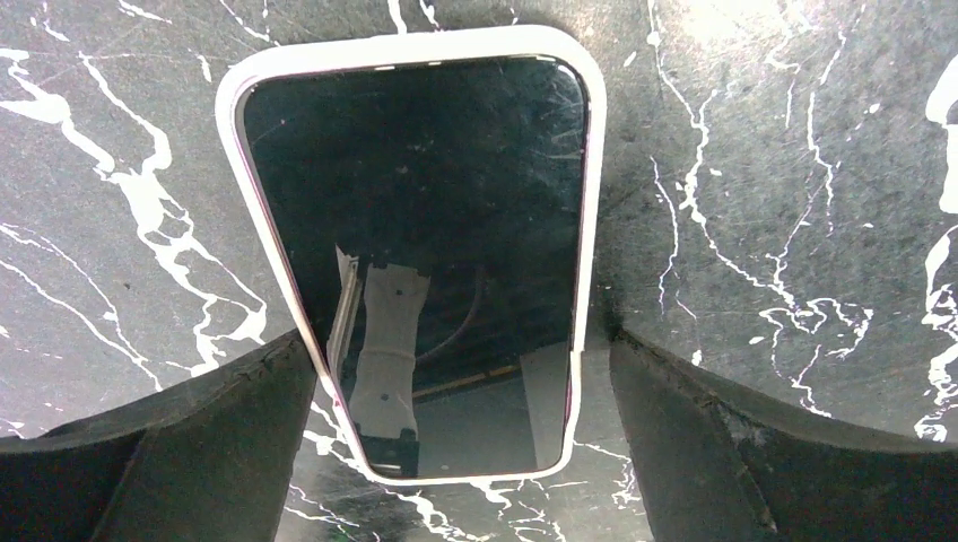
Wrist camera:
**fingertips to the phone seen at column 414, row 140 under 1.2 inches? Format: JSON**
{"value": false}

